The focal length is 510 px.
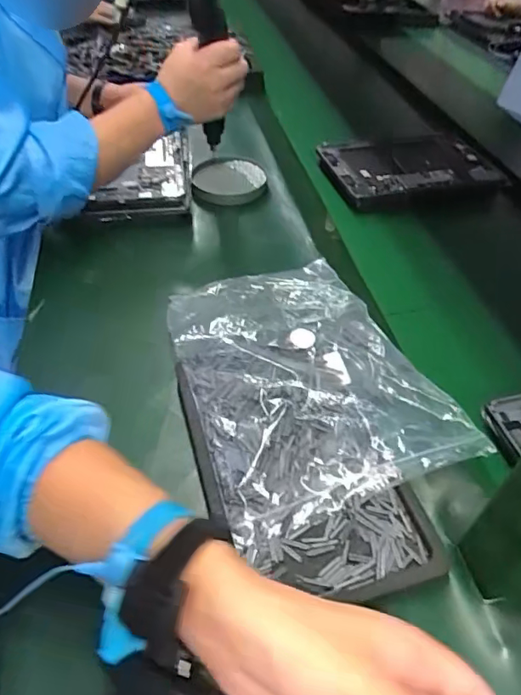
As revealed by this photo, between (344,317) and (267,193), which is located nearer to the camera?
(344,317)

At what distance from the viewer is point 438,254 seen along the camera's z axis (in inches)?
25.69

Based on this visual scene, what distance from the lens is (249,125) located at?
33.86 inches

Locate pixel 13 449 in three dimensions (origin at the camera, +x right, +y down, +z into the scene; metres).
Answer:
(-0.148, 0.061, 0.310)

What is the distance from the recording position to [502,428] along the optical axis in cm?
45.4

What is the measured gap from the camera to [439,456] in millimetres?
420

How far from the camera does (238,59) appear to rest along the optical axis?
577mm

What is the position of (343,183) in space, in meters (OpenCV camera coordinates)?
(0.122, -0.240, 0.730)

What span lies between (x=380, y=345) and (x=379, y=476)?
156mm

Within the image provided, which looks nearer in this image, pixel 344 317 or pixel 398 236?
pixel 344 317

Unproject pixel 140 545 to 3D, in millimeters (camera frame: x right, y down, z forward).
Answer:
(-63, 103, 273)

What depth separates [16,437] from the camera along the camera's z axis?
31.3 centimetres

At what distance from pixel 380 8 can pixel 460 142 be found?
0.80 metres

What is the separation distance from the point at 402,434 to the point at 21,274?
1.787 ft

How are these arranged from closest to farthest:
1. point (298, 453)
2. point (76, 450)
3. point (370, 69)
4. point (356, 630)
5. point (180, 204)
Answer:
point (356, 630), point (76, 450), point (298, 453), point (180, 204), point (370, 69)

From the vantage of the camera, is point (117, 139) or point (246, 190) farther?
point (246, 190)

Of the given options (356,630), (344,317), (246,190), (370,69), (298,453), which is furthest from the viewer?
(370,69)

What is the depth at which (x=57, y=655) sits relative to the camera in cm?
36.1

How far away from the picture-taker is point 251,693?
0.788 ft

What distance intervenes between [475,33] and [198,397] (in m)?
1.33

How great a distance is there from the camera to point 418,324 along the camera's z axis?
57.2 cm

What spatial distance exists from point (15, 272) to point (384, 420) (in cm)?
53.3

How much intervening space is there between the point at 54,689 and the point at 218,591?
0.20 meters
